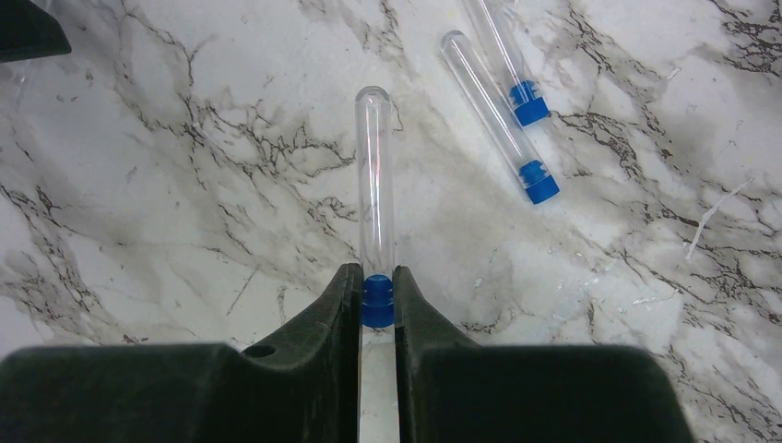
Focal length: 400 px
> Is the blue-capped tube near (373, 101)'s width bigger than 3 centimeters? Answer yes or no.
No
